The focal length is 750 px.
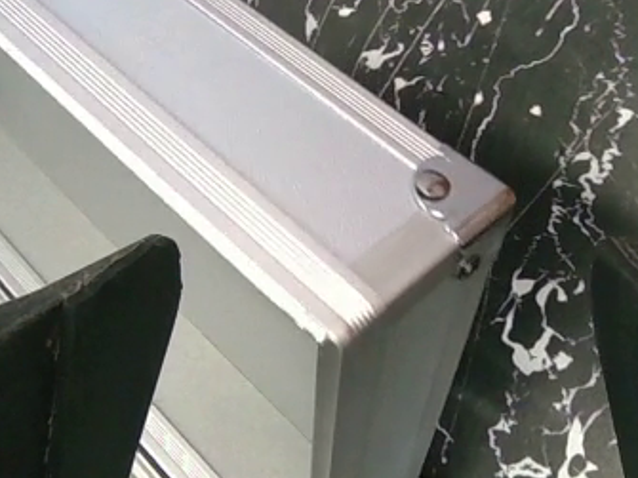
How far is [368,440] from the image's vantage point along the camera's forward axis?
0.153 meters

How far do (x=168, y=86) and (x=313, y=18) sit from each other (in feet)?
0.786

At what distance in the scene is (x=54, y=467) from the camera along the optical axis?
0.349ft

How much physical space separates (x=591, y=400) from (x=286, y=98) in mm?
213

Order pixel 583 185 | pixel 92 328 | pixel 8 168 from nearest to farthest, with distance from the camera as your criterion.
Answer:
pixel 92 328
pixel 583 185
pixel 8 168

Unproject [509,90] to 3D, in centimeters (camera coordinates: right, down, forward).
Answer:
(8.1, -6.3, 30.9)

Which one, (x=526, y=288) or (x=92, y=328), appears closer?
(x=92, y=328)

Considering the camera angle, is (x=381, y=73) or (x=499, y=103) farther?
(x=381, y=73)

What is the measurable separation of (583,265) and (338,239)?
20.1 cm

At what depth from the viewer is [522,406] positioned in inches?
12.16

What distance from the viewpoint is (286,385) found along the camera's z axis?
0.248 m

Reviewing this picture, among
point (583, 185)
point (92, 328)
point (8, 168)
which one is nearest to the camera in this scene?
point (92, 328)

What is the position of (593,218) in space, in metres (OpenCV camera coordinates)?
(0.110, -0.008, 0.291)

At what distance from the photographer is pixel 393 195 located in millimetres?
127

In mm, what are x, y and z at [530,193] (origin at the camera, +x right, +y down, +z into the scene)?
(88, -19, 305)

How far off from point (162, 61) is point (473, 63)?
0.674ft

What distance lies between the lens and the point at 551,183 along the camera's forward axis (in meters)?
0.300

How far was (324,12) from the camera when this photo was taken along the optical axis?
1.179 ft

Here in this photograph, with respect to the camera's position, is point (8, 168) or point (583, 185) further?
point (8, 168)

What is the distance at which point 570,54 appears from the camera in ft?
0.967

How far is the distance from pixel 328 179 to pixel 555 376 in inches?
8.17

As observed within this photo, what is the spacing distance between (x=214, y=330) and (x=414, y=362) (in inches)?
5.31

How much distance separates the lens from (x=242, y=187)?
0.127 meters
